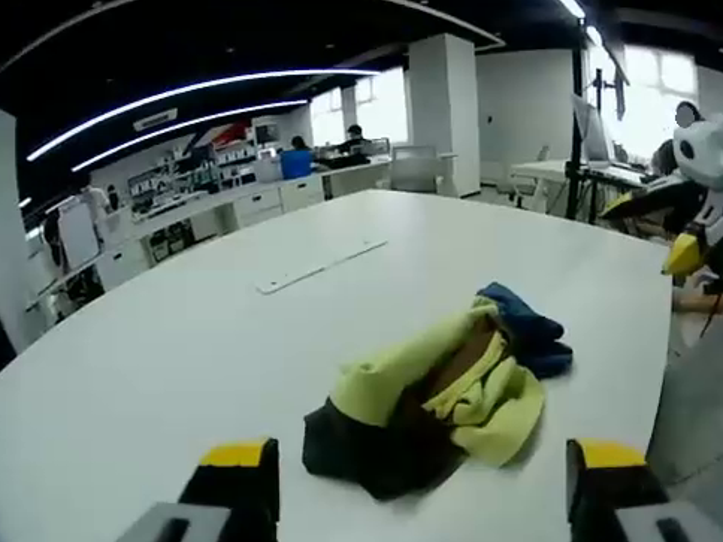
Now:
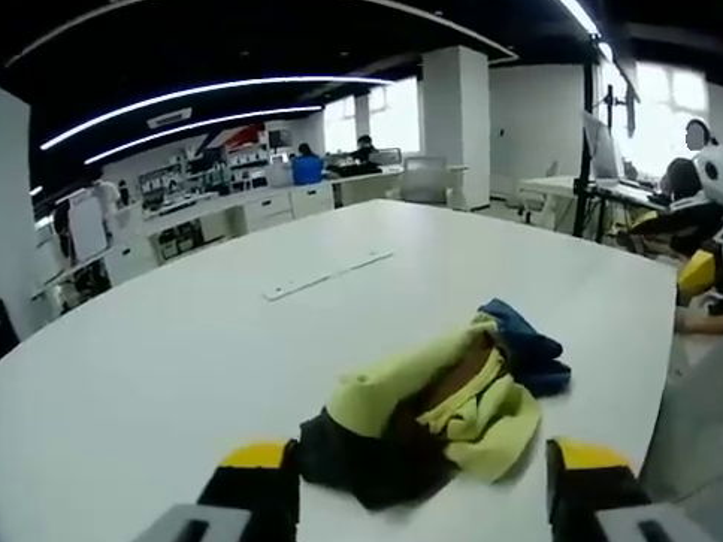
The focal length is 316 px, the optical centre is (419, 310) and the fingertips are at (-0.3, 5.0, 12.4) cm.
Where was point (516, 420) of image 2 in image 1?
[520, 403]
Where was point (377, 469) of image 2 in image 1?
[383, 458]
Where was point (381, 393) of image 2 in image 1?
[386, 381]
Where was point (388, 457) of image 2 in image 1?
[394, 445]
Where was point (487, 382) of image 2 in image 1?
[491, 366]
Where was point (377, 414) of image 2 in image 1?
[382, 402]
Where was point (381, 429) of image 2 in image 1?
[387, 416]
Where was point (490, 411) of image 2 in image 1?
[496, 394]
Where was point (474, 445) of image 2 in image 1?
[480, 429]
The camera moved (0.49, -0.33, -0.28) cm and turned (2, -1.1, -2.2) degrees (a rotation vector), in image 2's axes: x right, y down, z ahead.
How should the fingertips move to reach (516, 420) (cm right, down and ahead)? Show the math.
Match in image 1: (520, 403)
Lens distortion: small
With the camera's turn undone = (520, 403) rotated by (-2, 1.1, 2.2) degrees = (524, 420)
Disparity in x = 524 - 516 = 8 px, too small to triangulate
Depth ≈ 26.3 cm
Right of the camera ≈ 8.7 cm
Down from the camera ≈ 9.9 cm
Offset = (right, down, depth) - fingertips = (8.7, 9.9, 26.3) - (-0.3, 5.0, 12.4) = (9.0, 4.9, 13.9) cm
Between the fingers? no
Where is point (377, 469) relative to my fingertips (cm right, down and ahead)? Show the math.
Match in image 1: (383, 458)
Lens distortion: too large to triangulate
Depth ≈ 20.8 cm
Right of the camera ≈ -3.1 cm
Down from the camera ≈ 11.6 cm
Offset = (right, down, depth) - fingertips = (-3.1, 11.6, 20.8) - (-0.3, 5.0, 12.4) = (-2.8, 6.6, 8.4) cm
Between the fingers? no
